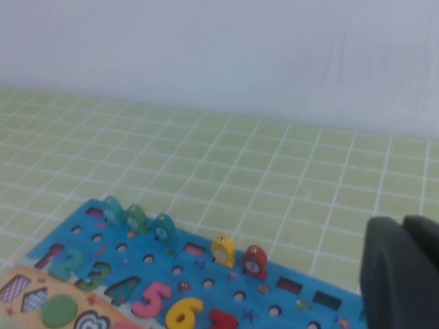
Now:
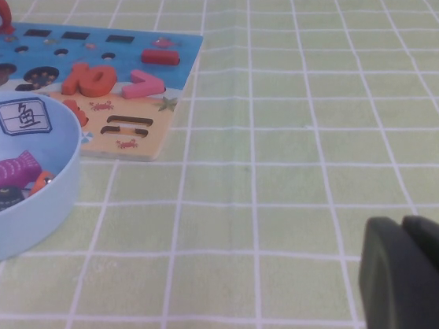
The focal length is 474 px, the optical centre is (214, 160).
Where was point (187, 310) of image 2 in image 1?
out of view
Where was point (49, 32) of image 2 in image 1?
[301, 288]
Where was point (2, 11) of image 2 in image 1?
[261, 263]
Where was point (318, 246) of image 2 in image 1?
out of view
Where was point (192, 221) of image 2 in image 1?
out of view
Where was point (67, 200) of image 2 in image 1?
out of view
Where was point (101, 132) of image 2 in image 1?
out of view
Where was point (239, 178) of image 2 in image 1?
out of view
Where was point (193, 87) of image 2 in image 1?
out of view
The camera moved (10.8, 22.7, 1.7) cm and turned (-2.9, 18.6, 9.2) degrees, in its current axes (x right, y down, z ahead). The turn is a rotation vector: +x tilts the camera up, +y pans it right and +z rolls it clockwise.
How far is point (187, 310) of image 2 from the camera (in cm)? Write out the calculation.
Match in image 1: out of view, so can't triangulate
Depth by eye ≈ 24.5 cm
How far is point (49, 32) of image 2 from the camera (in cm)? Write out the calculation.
Match in image 1: (301, 288)
Lens distortion: small
With the camera's turn undone = (301, 288) rotated by (2.9, -18.6, -9.2) degrees = (163, 258)
Disparity in y = 258 − 32 = 226 px
Pixels from centre = 258 − 160 = 98 px
Depth = (focal length × move down − pixels from centre × move ahead) / disparity = (474 × 22.7 − 98 × 1.7) / 226 = (10759.8 − 166.6) / 226 = 10593.2 / 226 = 46.9 cm
